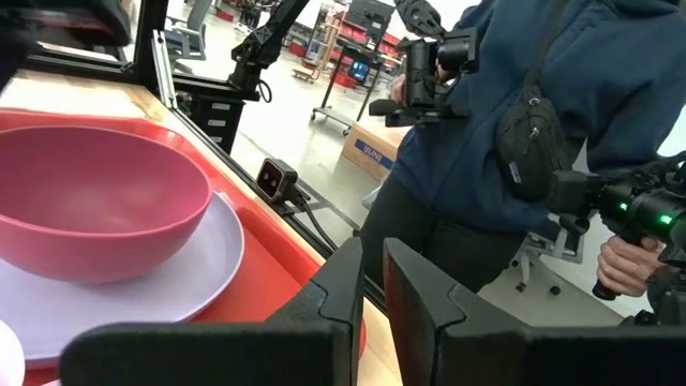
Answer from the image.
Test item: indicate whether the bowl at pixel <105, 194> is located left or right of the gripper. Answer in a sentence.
In this image, the bowl at pixel <105, 194> sits on the gripper's left.
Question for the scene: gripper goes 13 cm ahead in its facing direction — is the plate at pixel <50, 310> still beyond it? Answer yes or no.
No
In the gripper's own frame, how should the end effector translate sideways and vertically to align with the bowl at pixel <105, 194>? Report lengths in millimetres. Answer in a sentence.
The alignment correction needed for the bowl at pixel <105, 194> in the gripper frame is 226 mm left and 49 mm down.
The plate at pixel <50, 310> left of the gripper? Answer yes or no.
Yes
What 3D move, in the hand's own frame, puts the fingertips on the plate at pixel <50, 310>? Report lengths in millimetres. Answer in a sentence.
Measured from the fingertips in gripper coordinates, the plate at pixel <50, 310> lies 213 mm left, 100 mm down and 98 mm forward.
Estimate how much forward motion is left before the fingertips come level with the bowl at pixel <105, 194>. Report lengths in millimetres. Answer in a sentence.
Only counting the approach direction, the bowl at pixel <105, 194> is forward of the fingertip plane by 193 mm.
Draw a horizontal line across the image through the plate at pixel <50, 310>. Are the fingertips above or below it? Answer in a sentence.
The fingertips appear above the plate at pixel <50, 310> in the image.
